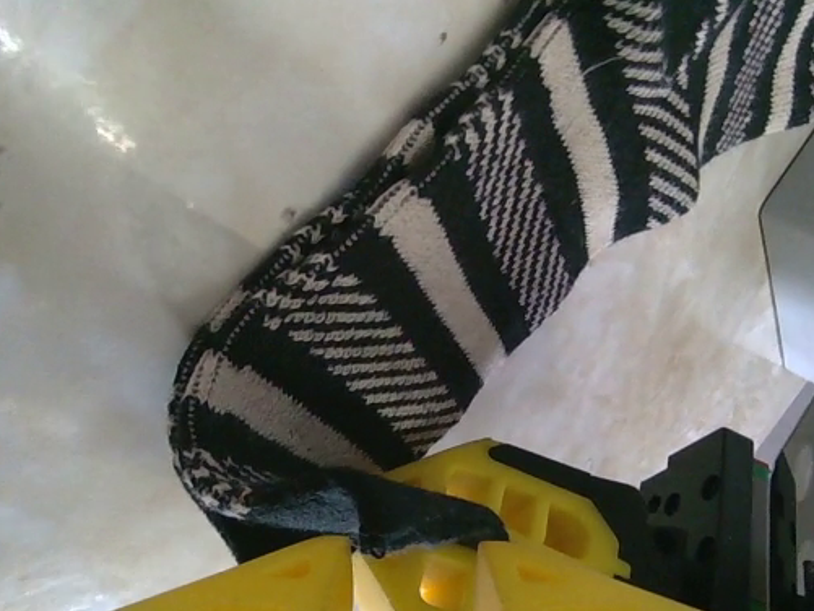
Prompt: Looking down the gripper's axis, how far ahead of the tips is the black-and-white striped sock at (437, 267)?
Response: Around 6.2cm

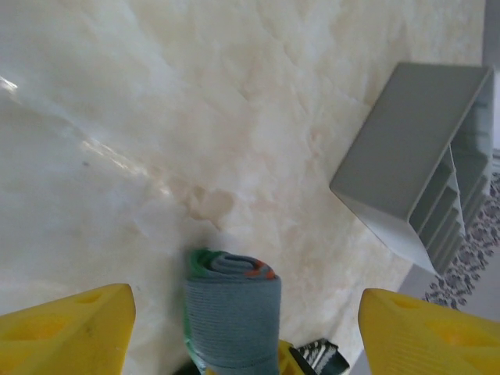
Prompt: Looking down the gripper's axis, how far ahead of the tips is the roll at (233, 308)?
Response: Around 5.5cm

